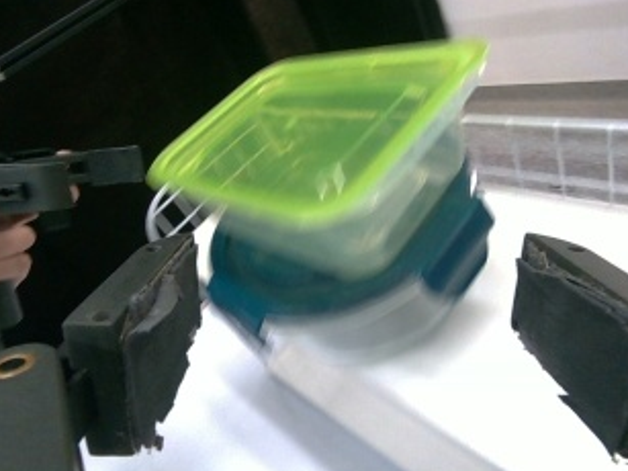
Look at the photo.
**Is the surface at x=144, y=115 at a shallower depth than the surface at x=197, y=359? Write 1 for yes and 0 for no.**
0

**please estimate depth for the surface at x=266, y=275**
0.21 m.

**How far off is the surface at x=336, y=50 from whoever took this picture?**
1.55 m.

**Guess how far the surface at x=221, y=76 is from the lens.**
1.35 m.

